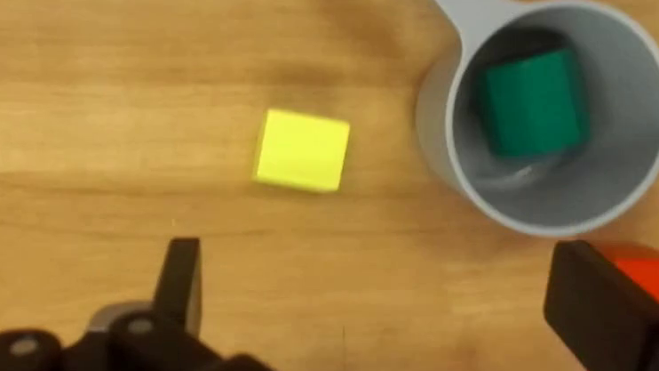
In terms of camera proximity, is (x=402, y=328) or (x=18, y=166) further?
(x=402, y=328)

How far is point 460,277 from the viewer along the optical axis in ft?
1.025

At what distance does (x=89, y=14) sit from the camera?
26.4cm

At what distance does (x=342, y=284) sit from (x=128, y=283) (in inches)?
3.83

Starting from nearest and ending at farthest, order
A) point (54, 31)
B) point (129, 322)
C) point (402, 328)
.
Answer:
1. point (129, 322)
2. point (54, 31)
3. point (402, 328)

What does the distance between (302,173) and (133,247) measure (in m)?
0.085

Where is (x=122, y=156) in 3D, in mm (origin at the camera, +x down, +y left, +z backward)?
(-13, 90, -275)

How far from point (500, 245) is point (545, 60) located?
0.303ft

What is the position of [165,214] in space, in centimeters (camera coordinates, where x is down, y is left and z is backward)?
(1.3, 7.3, -28.2)

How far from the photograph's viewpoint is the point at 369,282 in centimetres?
30.4

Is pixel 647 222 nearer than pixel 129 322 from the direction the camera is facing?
No

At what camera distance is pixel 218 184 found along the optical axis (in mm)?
285

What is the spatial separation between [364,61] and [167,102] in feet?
0.288

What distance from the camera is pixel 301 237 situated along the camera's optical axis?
0.295m

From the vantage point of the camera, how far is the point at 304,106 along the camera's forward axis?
0.287m

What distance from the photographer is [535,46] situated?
28.9 cm

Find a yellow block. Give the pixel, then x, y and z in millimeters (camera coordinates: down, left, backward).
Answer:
(302,149), at (-14, 11, -261)

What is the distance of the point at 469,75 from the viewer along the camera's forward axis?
0.968 ft

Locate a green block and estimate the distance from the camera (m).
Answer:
(535, 103), 0.263 m
